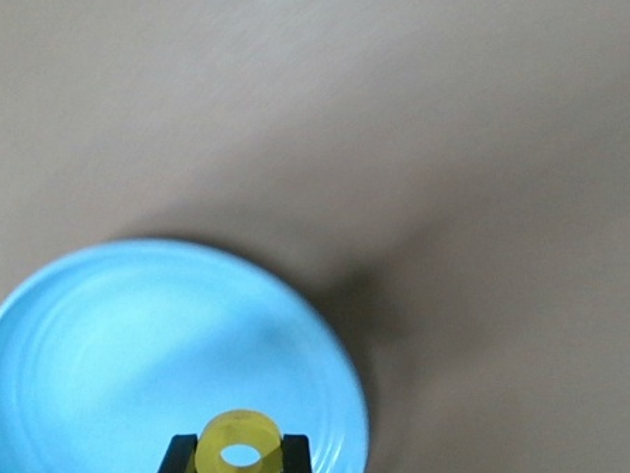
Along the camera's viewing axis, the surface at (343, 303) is 267 mm out.
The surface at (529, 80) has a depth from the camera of 241 mm.
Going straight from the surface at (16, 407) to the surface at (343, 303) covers 181 mm.
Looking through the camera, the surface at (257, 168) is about 251 mm away.
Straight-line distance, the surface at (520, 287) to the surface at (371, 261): 71 mm.
